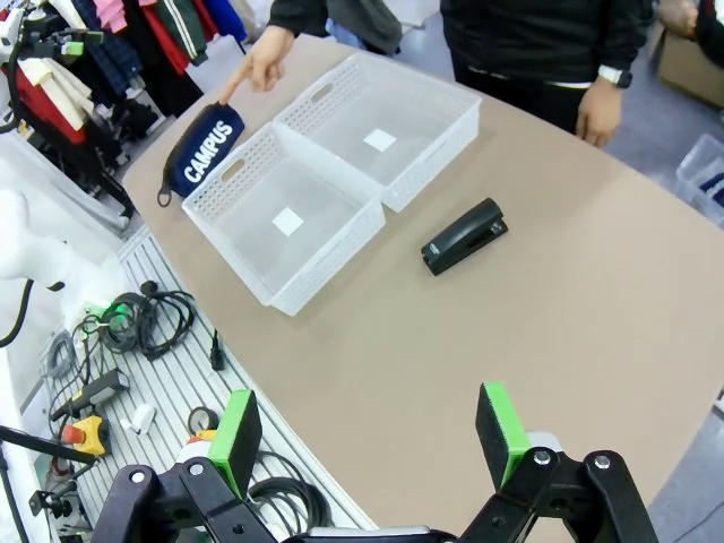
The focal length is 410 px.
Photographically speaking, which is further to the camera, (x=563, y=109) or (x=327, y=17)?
(x=327, y=17)

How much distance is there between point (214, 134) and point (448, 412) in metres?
0.680

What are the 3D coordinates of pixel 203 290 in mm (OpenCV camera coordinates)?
(-263, 18, 644)

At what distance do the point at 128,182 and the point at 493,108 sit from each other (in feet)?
2.742

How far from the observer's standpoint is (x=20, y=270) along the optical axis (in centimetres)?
62.2

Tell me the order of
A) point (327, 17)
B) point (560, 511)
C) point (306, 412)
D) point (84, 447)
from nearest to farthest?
point (560, 511) → point (306, 412) → point (84, 447) → point (327, 17)

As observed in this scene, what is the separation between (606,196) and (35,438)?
984 mm

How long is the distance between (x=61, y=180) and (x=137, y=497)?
7.992ft

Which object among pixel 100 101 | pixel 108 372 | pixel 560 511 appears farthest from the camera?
pixel 100 101

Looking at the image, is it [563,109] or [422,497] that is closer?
[422,497]

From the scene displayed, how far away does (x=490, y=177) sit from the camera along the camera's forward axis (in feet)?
1.878

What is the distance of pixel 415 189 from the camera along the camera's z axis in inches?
22.75

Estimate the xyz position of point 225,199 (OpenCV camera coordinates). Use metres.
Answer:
(-0.241, -0.140, 0.688)

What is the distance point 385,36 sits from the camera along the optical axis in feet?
6.255

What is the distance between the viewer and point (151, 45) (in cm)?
147.8

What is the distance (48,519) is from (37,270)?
1.788 feet

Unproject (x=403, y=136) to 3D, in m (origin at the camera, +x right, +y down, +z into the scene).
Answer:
(0.068, -0.238, 0.657)

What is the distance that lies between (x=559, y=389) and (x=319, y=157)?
475mm

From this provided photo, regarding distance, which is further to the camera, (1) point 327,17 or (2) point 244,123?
(1) point 327,17

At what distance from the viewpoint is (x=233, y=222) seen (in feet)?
2.253

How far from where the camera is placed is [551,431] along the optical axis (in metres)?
0.404

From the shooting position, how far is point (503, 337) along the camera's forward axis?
0.468m

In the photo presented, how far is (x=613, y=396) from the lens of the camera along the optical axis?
396 millimetres
